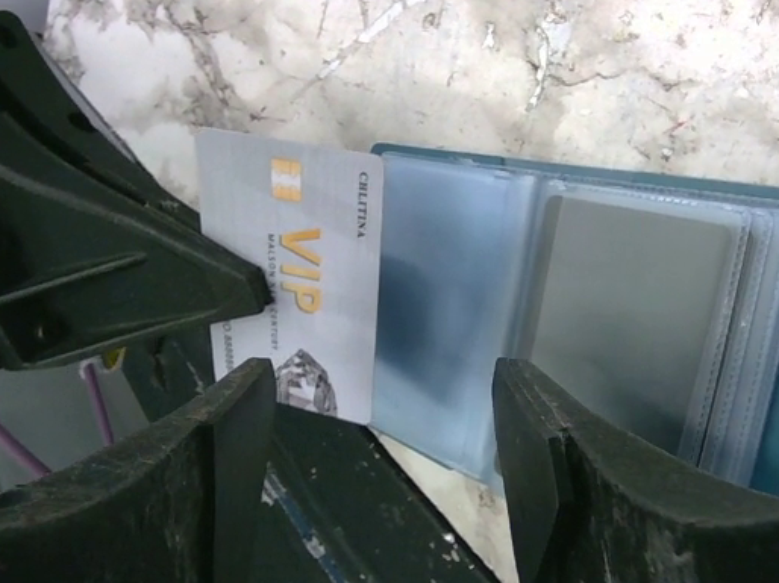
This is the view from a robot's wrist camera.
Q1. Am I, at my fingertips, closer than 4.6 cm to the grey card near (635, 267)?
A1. No

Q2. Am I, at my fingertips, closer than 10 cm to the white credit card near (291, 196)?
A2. Yes

